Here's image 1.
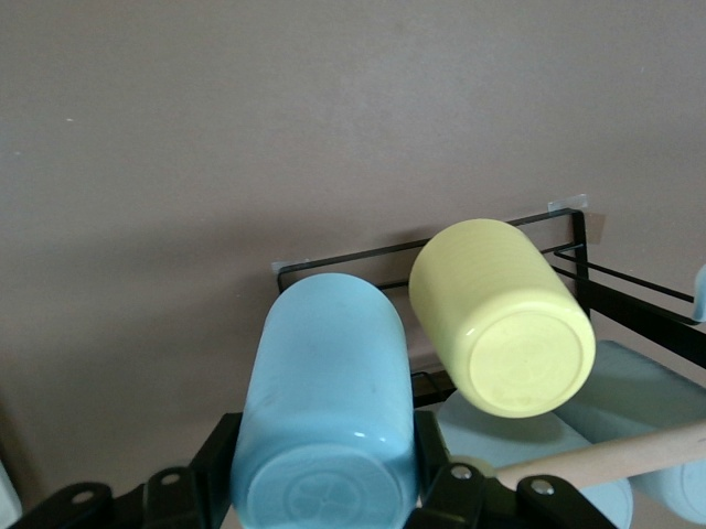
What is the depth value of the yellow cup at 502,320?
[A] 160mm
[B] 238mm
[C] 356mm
A
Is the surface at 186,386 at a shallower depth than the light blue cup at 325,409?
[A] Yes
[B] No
B
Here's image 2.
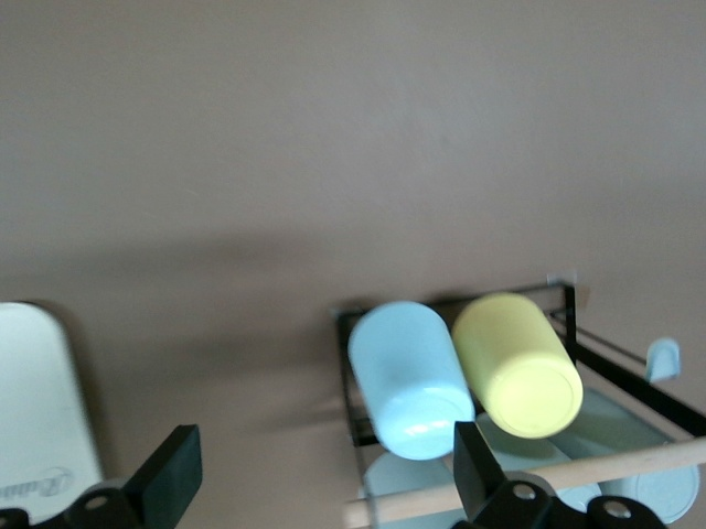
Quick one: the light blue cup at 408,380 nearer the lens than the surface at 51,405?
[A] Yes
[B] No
A
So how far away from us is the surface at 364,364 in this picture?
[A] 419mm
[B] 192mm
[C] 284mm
C
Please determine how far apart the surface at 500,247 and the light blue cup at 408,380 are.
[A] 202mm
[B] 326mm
A
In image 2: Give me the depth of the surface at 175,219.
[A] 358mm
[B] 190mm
A
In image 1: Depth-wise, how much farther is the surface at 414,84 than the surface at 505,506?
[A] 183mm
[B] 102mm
A
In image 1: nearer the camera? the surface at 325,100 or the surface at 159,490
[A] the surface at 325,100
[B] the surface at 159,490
B
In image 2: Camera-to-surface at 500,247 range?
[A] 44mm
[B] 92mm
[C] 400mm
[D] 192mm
C
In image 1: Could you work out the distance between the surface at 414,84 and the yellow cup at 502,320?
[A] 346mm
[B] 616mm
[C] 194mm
C
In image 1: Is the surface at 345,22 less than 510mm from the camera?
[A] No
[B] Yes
B
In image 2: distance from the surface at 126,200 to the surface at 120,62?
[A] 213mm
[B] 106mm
B
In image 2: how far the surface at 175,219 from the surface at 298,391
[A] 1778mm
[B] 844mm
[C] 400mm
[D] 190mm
D
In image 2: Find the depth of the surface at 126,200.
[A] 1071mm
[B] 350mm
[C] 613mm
B
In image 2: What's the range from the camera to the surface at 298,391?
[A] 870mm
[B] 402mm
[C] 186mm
B
